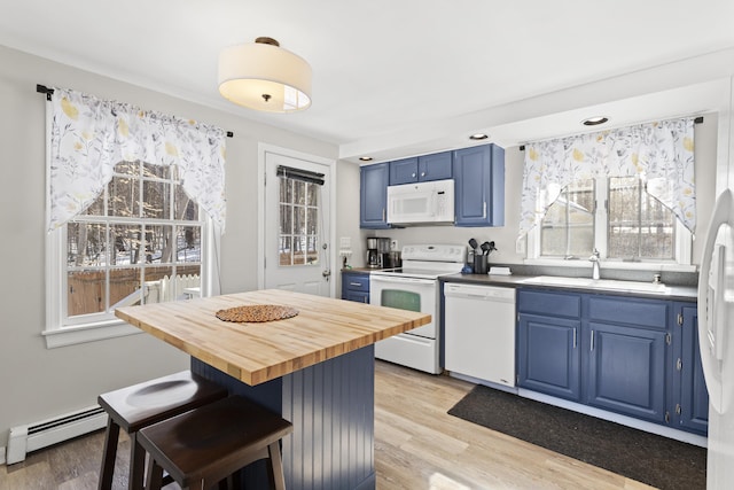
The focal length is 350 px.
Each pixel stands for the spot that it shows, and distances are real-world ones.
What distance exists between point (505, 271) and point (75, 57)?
11.7 ft

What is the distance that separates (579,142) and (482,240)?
3.94 feet

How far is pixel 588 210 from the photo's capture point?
306 centimetres

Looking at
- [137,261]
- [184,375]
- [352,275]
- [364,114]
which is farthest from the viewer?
[352,275]

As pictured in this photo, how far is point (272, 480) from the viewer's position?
3.96ft

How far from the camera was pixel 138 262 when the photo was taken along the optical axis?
255cm

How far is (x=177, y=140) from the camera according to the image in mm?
2598

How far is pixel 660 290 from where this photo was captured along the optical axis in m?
2.32

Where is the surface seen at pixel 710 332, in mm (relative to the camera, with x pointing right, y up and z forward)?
(955, -242, 981)

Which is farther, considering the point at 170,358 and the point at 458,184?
the point at 458,184

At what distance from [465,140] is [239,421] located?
285cm

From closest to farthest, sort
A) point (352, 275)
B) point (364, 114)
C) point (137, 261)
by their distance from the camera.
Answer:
point (137, 261) < point (364, 114) < point (352, 275)

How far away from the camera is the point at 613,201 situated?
2.94 meters

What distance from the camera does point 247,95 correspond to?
5.41 feet

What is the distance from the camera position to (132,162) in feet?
8.21

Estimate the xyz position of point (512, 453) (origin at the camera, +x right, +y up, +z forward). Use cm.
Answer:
(85, -122, 207)

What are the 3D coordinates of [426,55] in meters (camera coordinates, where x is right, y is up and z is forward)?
(0.35, 1.12, 2.10)

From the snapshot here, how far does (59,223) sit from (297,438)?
76.1 inches

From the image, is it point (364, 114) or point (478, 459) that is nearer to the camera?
point (478, 459)

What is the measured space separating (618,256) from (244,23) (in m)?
3.16

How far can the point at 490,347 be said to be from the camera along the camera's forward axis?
2914 mm

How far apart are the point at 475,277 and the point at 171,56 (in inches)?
111

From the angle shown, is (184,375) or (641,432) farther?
(641,432)
